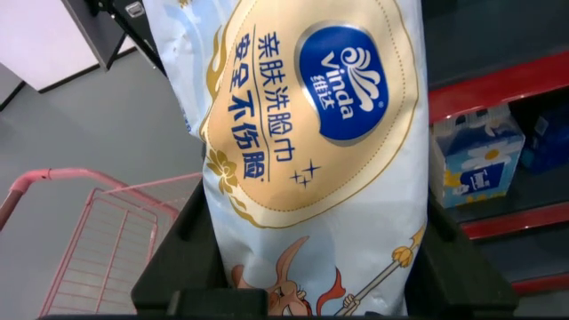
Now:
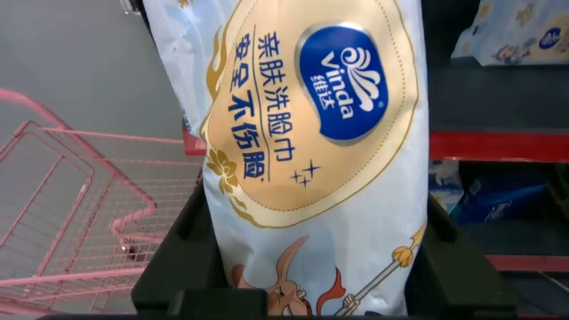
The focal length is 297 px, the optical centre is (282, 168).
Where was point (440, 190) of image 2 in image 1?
[495, 142]
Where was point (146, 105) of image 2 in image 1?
[187, 144]
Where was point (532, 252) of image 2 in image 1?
out of view
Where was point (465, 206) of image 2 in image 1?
[536, 150]
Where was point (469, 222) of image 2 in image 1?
[548, 167]
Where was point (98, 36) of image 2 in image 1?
[133, 97]
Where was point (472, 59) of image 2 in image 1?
out of view
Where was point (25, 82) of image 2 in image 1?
[88, 155]
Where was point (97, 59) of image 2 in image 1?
[137, 116]
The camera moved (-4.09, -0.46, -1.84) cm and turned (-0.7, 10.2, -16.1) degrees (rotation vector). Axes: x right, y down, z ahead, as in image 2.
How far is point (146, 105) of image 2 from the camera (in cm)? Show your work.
Same point in image 1: (187, 144)
Lens distortion: small
Corrected for the turn = (187, 144) rotated by (0.7, -10.2, 16.1) degrees = (137, 103)
Parallax in x = 137 - 146 = -9 px, too small to triangulate
Estimated depth ≈ 180.6 cm
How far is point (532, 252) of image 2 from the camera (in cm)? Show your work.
Same point in image 1: out of view, so can't triangulate
Estimated depth ≈ 70.6 cm
